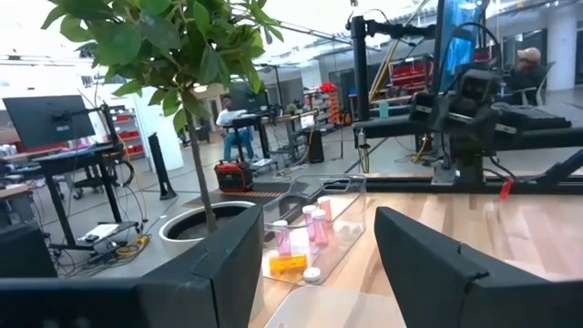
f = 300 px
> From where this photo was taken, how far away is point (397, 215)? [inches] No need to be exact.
4 in.
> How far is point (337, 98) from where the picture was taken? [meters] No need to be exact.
4.41 m.
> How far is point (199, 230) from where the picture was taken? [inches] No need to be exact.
16 in.
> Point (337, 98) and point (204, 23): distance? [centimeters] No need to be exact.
428 cm.
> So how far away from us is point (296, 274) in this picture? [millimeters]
436 mm.
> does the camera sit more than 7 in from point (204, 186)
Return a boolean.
True
